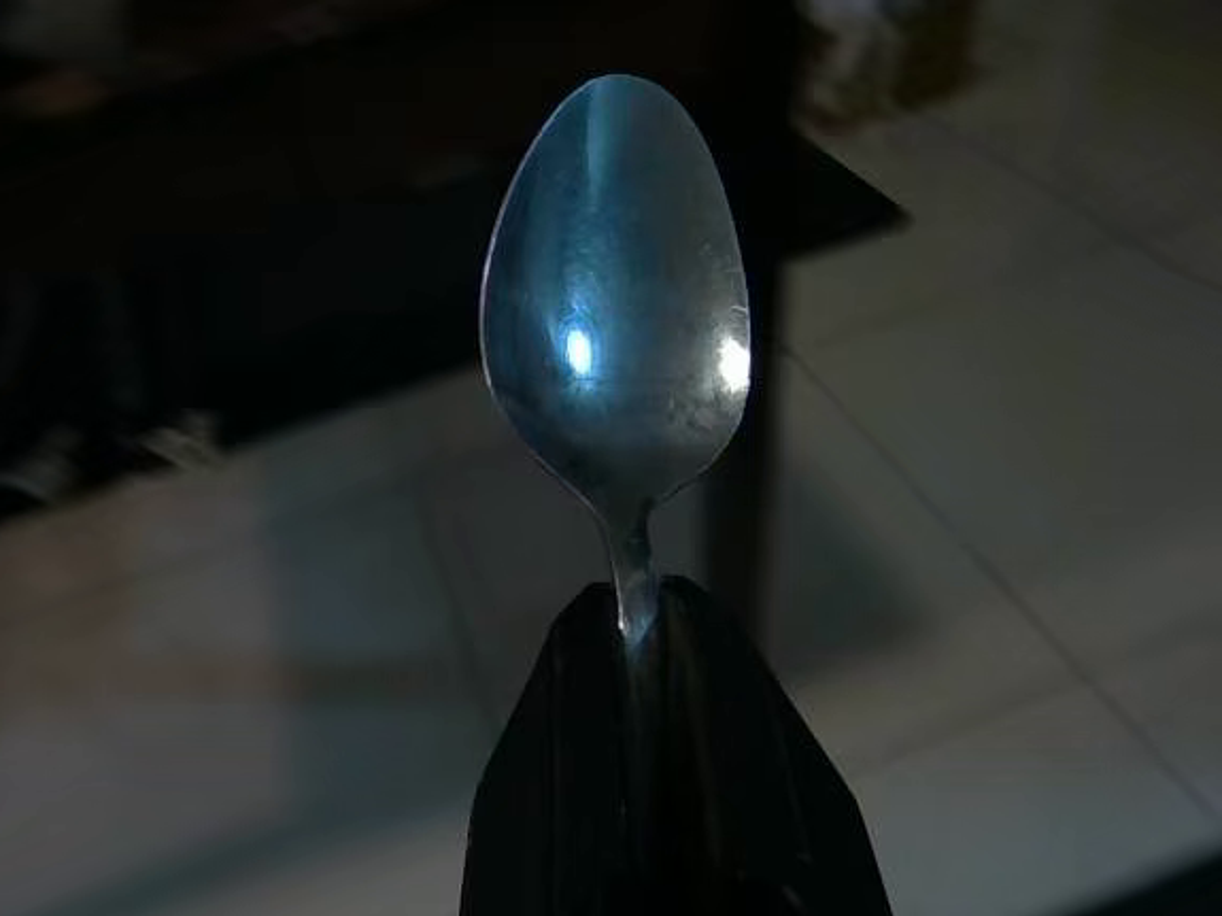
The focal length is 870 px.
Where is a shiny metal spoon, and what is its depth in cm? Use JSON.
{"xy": [615, 307], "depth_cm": 11.7}
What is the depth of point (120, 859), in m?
0.840
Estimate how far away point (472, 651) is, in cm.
91.7
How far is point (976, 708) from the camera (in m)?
0.796
